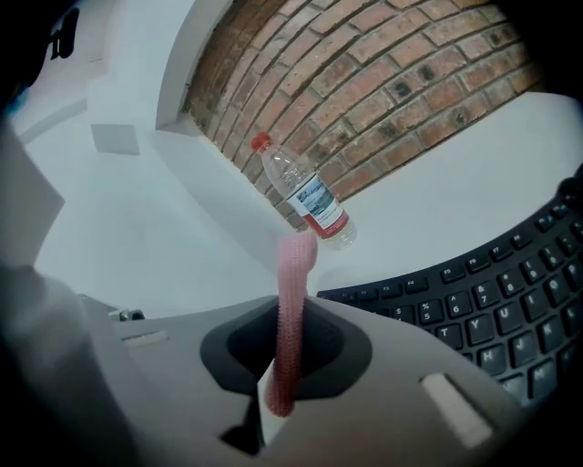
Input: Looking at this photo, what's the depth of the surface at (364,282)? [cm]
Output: about 14.9 centimetres
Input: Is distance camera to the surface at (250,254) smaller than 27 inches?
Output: yes
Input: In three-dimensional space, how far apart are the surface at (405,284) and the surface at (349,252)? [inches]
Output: about 5.0 inches
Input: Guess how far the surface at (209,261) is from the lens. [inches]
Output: about 13.6 inches
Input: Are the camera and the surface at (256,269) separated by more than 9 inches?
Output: yes
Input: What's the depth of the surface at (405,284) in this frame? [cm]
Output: about 8.5 centimetres
